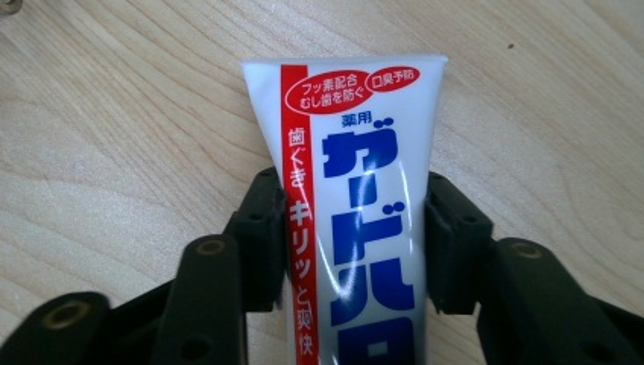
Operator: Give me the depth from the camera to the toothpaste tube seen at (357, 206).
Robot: 7.4 centimeters.
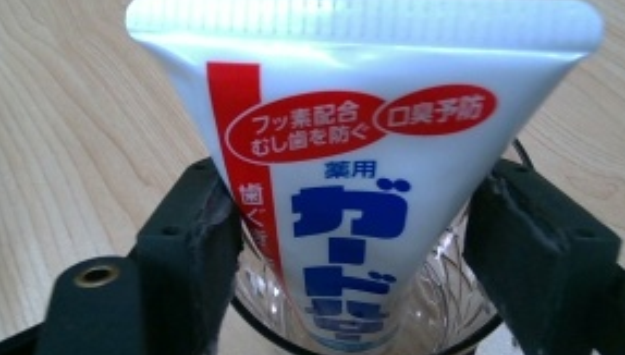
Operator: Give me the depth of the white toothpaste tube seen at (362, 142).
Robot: 5.7 centimeters.
